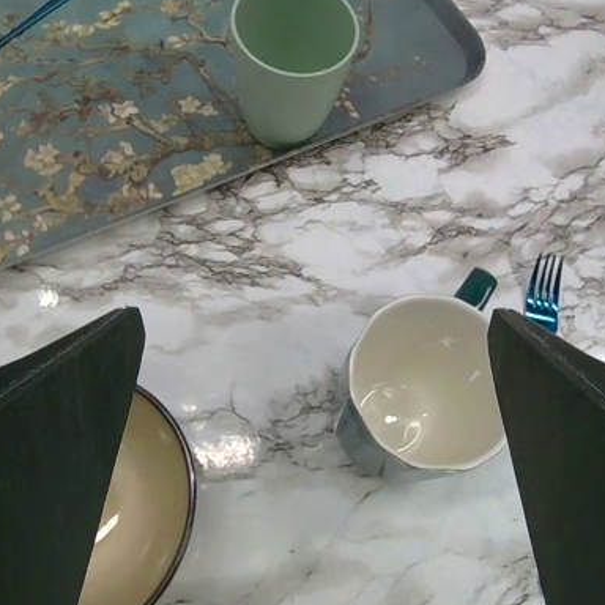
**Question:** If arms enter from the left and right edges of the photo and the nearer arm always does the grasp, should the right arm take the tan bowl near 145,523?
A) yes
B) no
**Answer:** B

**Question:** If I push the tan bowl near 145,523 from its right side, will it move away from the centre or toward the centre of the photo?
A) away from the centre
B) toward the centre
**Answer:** A

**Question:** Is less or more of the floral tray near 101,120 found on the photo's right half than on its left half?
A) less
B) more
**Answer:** A

